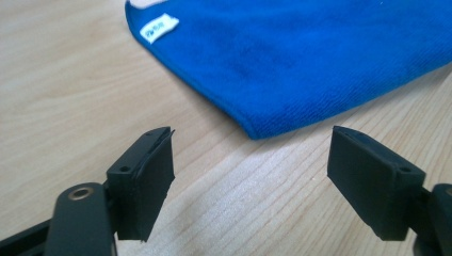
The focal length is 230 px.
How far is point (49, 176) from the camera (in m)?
0.137
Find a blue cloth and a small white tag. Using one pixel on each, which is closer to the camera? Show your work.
Blue cloth: at (288, 61), depth ≈ 18.6 cm
Small white tag: at (160, 25), depth ≈ 21.4 cm
Comparison: 18.6 < 21.4
Closer: blue cloth
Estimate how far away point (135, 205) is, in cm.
6.5
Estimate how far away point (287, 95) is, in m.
0.160
